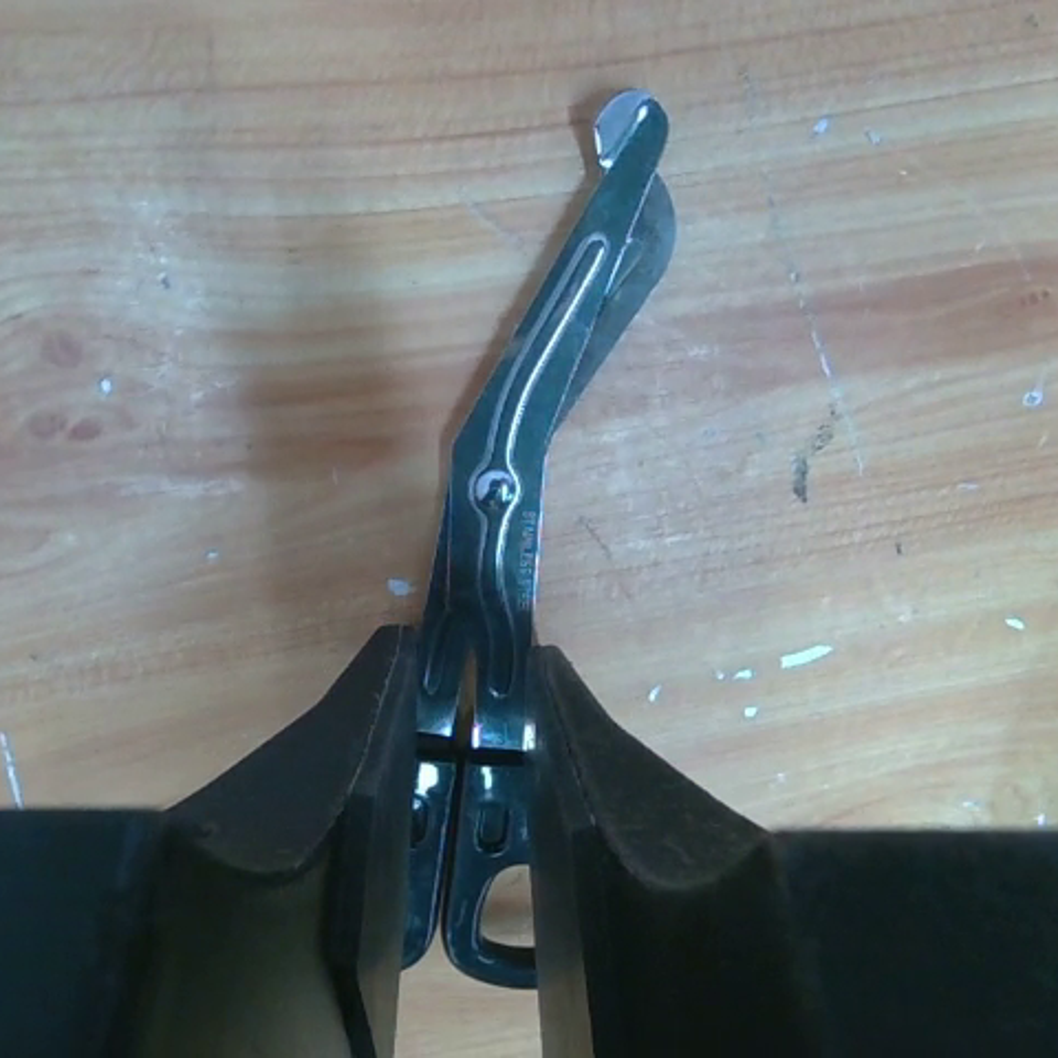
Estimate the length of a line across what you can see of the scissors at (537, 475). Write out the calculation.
Actual size ~ 13.6 cm
Endpoints: (448, 955), (608, 101)
Size in the image = sqrt((608 - 448)**2 + (955 - 101)**2) = 869 px
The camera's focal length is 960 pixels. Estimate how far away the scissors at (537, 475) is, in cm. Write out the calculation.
Distance = focal length * actual size / size in the image = 960 * 13.6 / 869 = 15.0 cm
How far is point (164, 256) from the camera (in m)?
0.13
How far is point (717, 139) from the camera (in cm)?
12.9
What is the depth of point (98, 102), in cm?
11.8
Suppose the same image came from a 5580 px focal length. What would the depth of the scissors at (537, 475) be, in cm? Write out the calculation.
Distance = focal length * actual size / size in the image = 5580 * 13.6 / 869 = 87.3 cm
